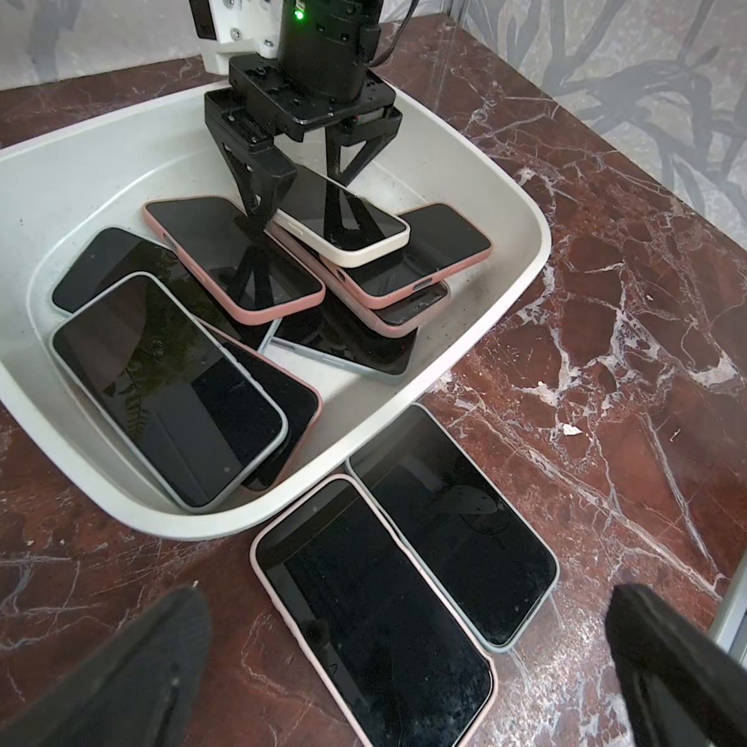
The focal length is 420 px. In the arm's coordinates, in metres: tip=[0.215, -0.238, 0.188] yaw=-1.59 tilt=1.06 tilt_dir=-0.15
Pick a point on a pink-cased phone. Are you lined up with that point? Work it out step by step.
Pink-cased phone: at (473, 719)
Spot straight below the gripper: (340, 641)
Offset right in the picture ≈ 0.075 m
Offset up in the picture ≈ -0.034 m
Picture right, in the arm's axes = (cos(yaw), sin(yaw)) = (cos(-1.59), sin(-1.59)) = (-0.019, -1.000)
Picture up, in the arm's axes = (-sin(yaw), cos(yaw)) = (1.000, -0.019)
Move = offset right × picture right + offset up × picture up = 0.075 × (-0.019, -1.000) + (-0.034) × (1.000, -0.019) = (-0.035, -0.074) m
Goal = tip + move = (0.215, -0.238) + (-0.035, -0.074) = (0.180, -0.312) m
Distance to move = √((-0.035)² + (-0.074)²) = 0.082 m
Lined up (within 0.02 m)? 0.082 ≥ 0.02, so no
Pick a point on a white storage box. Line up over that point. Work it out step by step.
White storage box: at (12, 218)
Spot straight below the gripper: (340, 641)
Offset right in the picture ≈ -0.232 m
Offset up in the picture ≈ 0.217 m
Picture right, in the arm's axes = (cos(yaw), sin(yaw)) = (cos(-1.59), sin(-1.59)) = (-0.019, -1.000)
Picture up, in the arm's axes = (-sin(yaw), cos(yaw)) = (1.000, -0.019)
Move = offset right × picture right + offset up × picture up = -0.232 × (-0.019, -1.000) + 0.217 × (1.000, -0.019) = (0.221, 0.228) m
Goal = tip + move = (0.215, -0.238) + (0.221, 0.228) = (0.436, -0.010) m
Distance to move = √(0.221² + 0.228²) = 0.318 m
Already lined up (within 0.02 m)? 0.318 ≥ 0.02, so no
